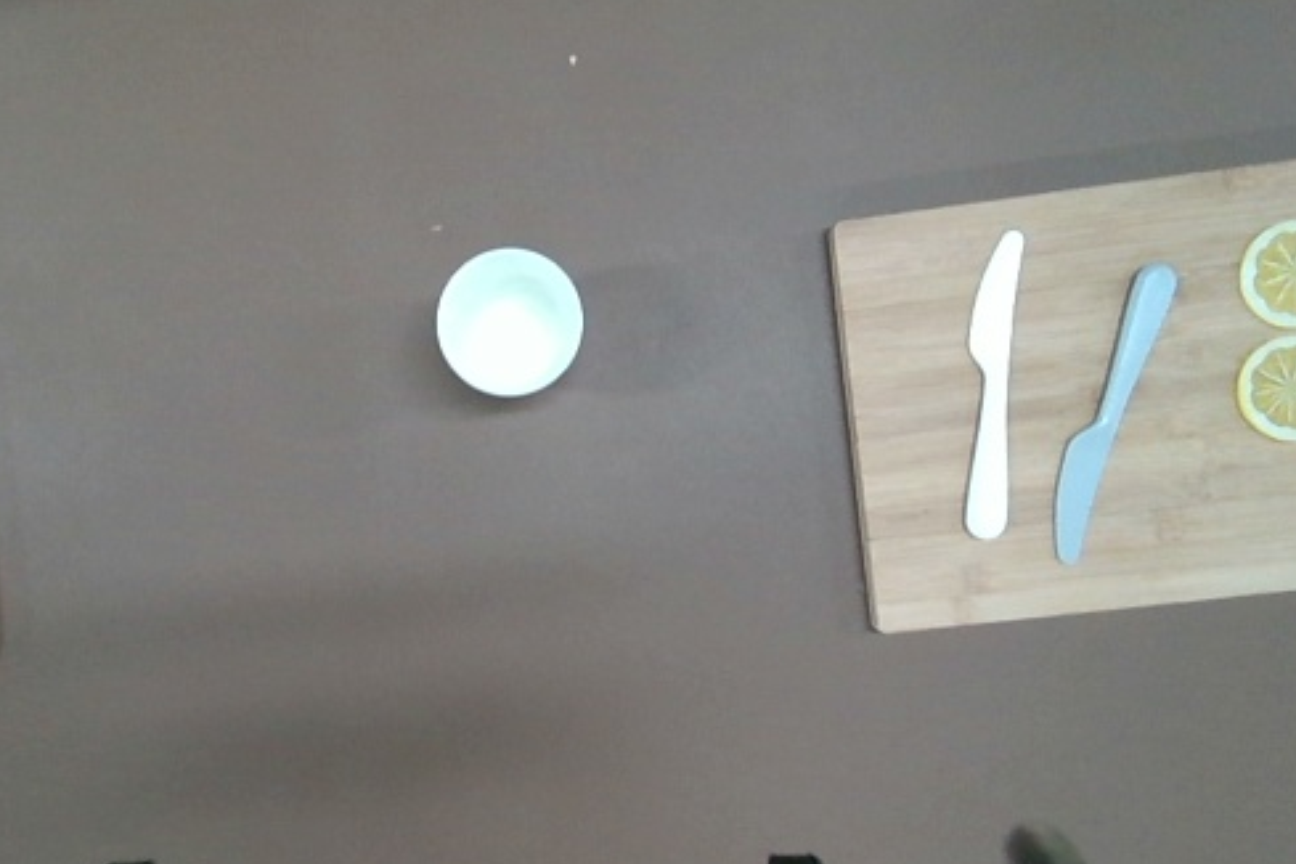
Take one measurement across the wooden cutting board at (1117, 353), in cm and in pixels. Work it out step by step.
Real size ≈ 23.6 cm
Opposite edges: (1099, 189), (1145, 602)
Size in the image = √((1145 - 1099)² + (602 - 189)²) = 416 px
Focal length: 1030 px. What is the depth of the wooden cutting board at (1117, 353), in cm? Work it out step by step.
Depth = focal length × real size / size in the image = 1030 × 23.6 / 416 = 58.4 cm
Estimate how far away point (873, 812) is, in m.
0.611
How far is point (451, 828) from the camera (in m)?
0.633
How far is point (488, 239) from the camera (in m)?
0.616
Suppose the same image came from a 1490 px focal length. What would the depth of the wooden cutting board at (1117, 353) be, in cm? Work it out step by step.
Depth = focal length × real size / size in the image = 1490 × 23.6 / 416 = 84.5 cm
